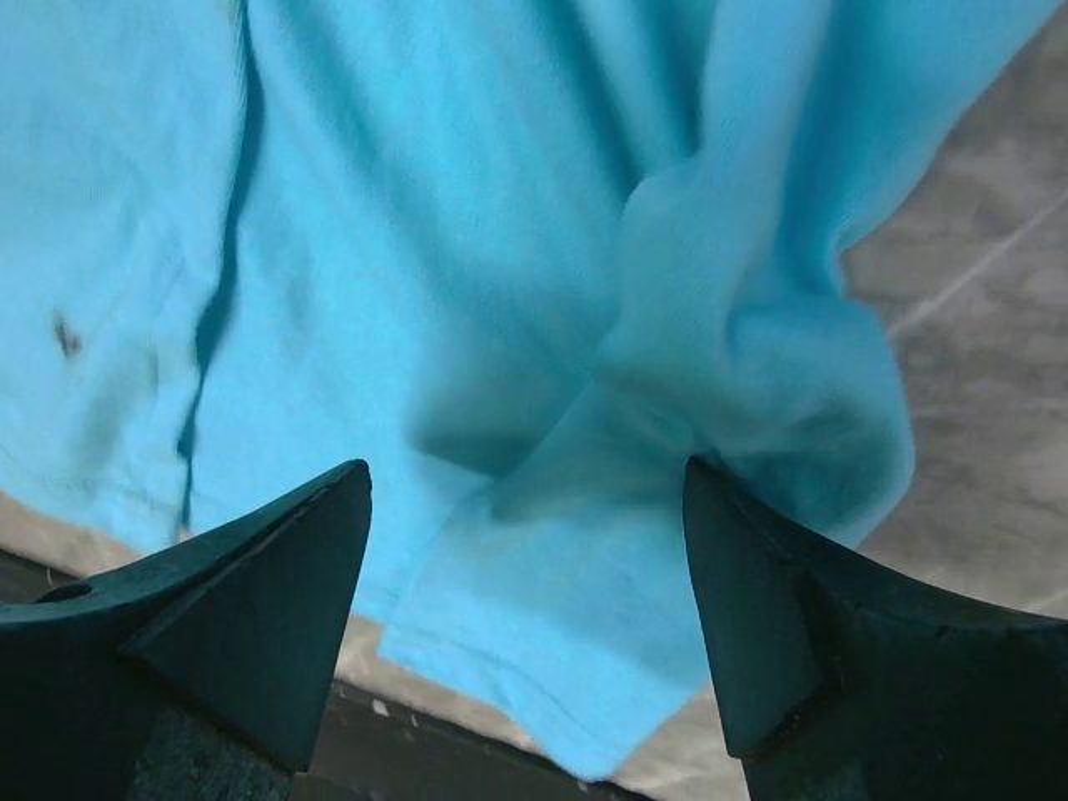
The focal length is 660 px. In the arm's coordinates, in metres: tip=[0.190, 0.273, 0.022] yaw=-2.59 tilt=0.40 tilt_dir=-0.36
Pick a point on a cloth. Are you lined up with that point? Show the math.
Cloth: at (498, 251)
Going straight down, the gripper lands at: (535, 455)
Error right in the image: about -0.009 m
Error up in the image: about 0.049 m
Image right, in the arm's axes = (cos(yaw), sin(yaw)) = (cos(-2.59), sin(-2.59)) = (-0.852, -0.524)
Image up, in the arm's axes = (-sin(yaw), cos(yaw)) = (0.524, -0.852)
Move = error right * image right + error up * image up = -0.009 * (-0.852, -0.524) + 0.049 * (0.524, -0.852) = (0.033, -0.037) m
Target = tip + move = (0.190, 0.273) + (0.033, -0.037) = (0.223, 0.236) m
Distance to move = sqrt(0.033^2 + (-0.037)^2) = 0.050 m
Lined up (within 0.02 m)? 0.050 >= 0.02, so no
